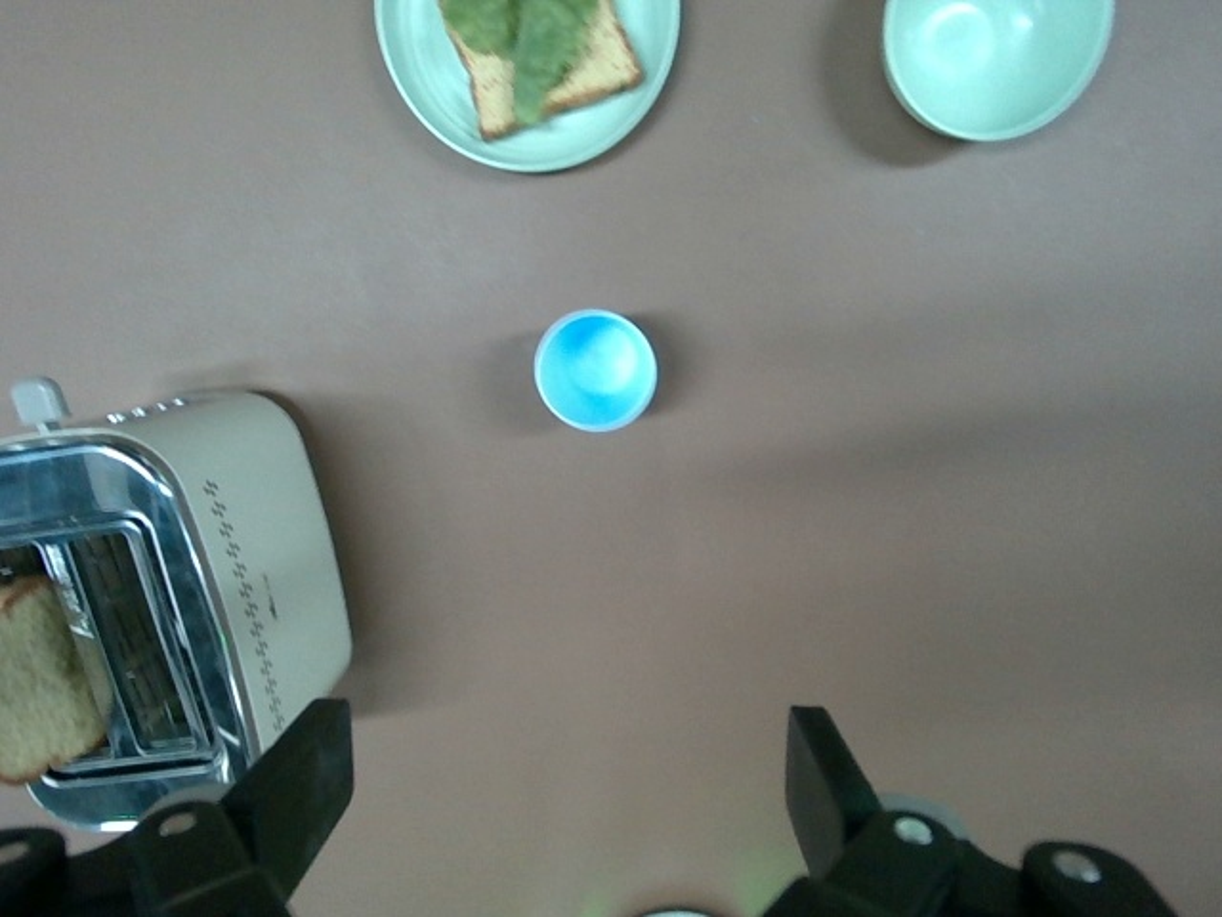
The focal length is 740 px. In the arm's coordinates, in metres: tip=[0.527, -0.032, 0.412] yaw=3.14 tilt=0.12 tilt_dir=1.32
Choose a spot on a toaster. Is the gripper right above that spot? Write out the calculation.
Toaster: at (172, 516)
Spot straight below the gripper: (618, 438)
Offset right in the picture ≈ -0.244 m
Offset up in the picture ≈ -0.010 m
Picture right, in the arm's axes = (cos(yaw), sin(yaw)) = (cos(3.14), sin(3.14)) = (-1.000, 0.002)
Picture up, in the arm's axes = (-sin(yaw), cos(yaw)) = (-0.002, -1.000)
Move = offset right × picture right + offset up × picture up = -0.244 × (-1.000, 0.002) + (-0.010) × (-0.002, -1.000) = (0.244, 0.010) m
Target = tip + move = (0.527, -0.032) + (0.244, 0.010) = (0.771, -0.022) m
Distance to move = √(0.244² + 0.010²) = 0.244 m
Lined up (within 0.02 m)? 0.244 ≥ 0.02, so no
